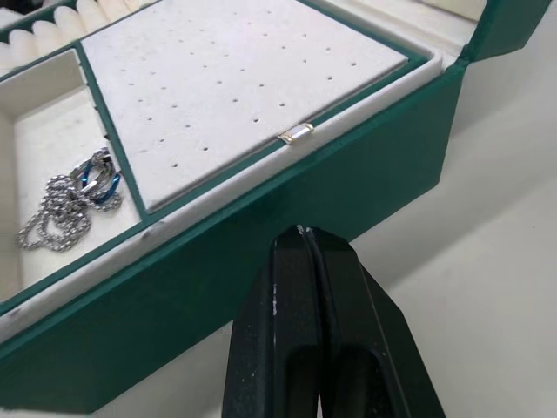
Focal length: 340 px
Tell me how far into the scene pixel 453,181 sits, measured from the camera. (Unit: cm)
14.2 centimeters

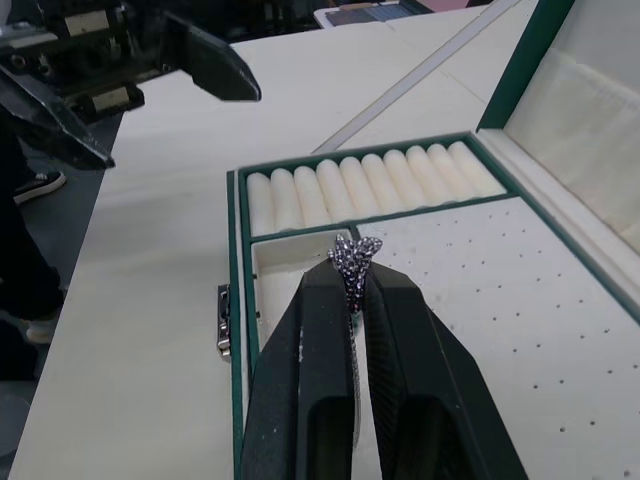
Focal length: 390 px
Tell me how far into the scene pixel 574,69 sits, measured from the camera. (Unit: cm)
21.1 centimeters

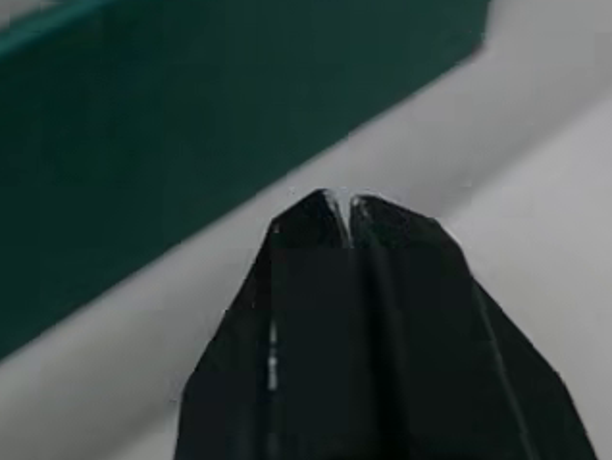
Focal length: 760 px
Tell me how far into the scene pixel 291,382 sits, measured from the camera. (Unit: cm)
6.3 centimeters

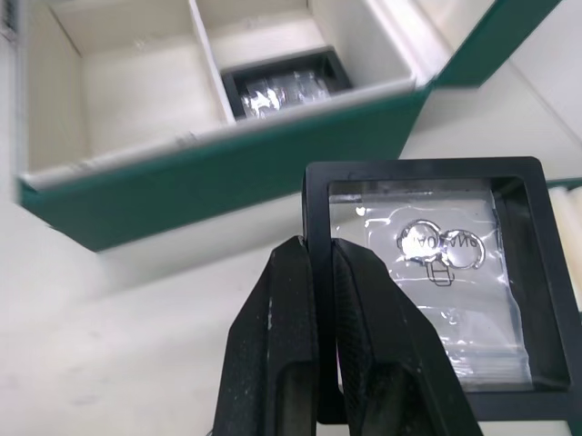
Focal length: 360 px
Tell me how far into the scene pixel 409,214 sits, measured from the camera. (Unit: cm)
11.0 centimeters

